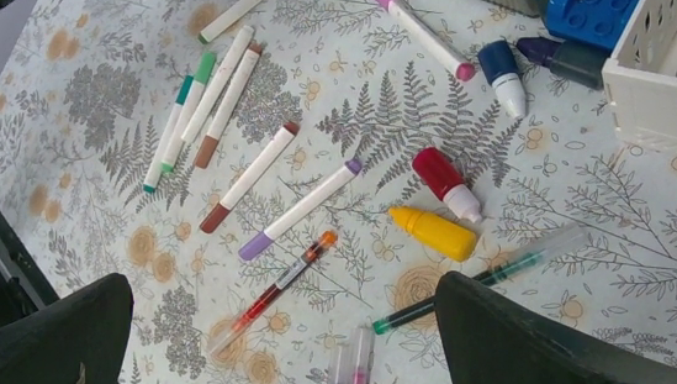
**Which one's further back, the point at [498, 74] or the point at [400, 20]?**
Ranking the point at [498, 74] and the point at [400, 20] by depth, the farther comes out as the point at [400, 20].

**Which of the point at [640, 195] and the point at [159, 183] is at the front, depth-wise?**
For the point at [640, 195] versus the point at [159, 183], closer to the camera is the point at [640, 195].

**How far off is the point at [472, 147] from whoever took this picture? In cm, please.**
In camera coordinates, the point at [472, 147] has a depth of 36.9cm.

